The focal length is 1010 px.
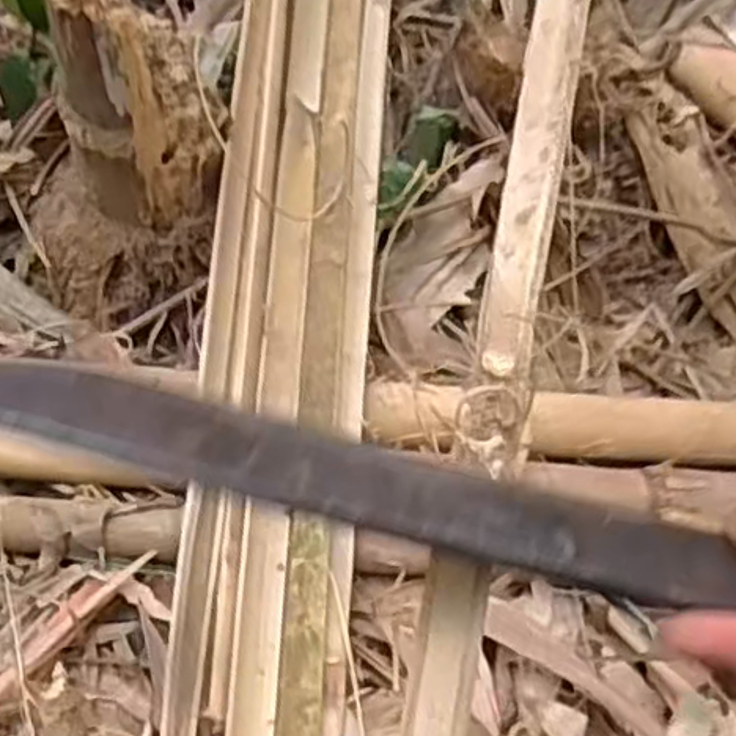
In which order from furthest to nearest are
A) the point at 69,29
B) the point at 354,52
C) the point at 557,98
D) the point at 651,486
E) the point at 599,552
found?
the point at 354,52
the point at 651,486
the point at 69,29
the point at 557,98
the point at 599,552

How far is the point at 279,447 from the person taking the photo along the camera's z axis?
230 millimetres

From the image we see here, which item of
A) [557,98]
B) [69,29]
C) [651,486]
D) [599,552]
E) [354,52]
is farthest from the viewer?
[354,52]

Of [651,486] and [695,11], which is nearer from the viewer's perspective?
[651,486]

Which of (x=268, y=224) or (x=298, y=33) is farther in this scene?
(x=298, y=33)

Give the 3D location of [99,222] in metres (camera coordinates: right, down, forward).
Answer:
(-0.203, -0.110, 0.762)

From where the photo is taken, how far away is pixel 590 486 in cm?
72.3

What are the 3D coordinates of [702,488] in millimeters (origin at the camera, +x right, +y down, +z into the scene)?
(235, 86, 728)

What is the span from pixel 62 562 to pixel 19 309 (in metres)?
0.229

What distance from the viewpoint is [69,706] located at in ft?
2.071

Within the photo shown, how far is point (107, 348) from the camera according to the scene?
74.6 cm

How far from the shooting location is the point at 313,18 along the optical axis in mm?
854

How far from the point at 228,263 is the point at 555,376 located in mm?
269

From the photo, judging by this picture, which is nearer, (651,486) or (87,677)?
(87,677)

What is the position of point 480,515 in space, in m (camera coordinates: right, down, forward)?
(0.026, 0.034, 0.235)

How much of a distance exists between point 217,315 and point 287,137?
0.538ft

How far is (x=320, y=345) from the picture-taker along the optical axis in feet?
2.348

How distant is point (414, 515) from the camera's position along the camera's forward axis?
0.227m

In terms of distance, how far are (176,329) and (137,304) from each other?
0.037 metres

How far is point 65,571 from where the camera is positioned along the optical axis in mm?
665

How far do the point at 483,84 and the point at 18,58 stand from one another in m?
0.429

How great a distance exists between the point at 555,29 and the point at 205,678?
44.2 cm

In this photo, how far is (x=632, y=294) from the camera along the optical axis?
2.778 ft
